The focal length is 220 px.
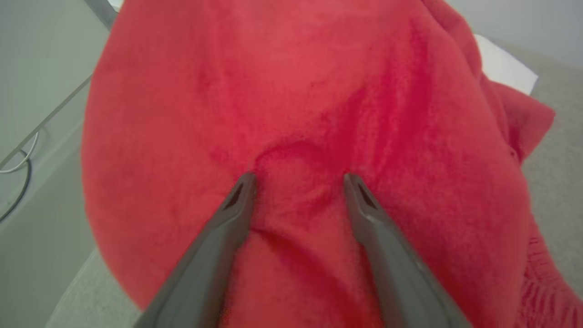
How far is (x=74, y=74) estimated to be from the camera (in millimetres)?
541

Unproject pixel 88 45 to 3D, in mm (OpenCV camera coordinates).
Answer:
(-527, -324, 541)

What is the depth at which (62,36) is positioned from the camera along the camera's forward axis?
0.488 metres

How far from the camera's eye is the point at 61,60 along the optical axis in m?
0.506

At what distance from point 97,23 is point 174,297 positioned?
783mm

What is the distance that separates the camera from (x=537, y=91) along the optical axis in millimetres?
152

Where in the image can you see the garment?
(319,91)

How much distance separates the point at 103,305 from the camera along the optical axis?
0.115 metres

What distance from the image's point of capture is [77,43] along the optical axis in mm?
519

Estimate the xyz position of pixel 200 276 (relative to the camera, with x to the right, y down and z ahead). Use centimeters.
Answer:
(-2.6, 3.0, 6.1)

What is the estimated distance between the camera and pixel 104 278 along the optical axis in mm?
120

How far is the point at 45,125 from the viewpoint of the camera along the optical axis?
21.30 inches
